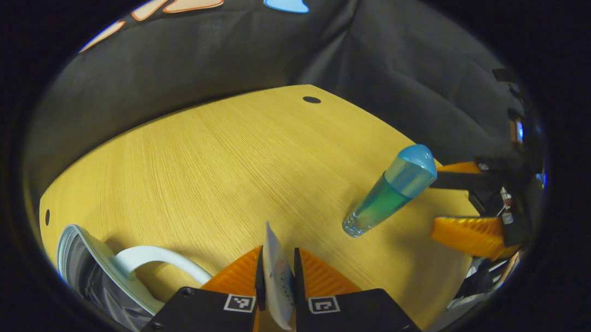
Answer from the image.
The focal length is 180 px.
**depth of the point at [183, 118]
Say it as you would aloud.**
thirteen inches

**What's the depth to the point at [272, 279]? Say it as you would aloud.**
three inches

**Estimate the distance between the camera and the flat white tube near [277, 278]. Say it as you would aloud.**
three inches

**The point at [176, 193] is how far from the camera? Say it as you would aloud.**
eight inches

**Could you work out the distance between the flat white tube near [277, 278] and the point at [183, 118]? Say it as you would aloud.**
sixteen inches

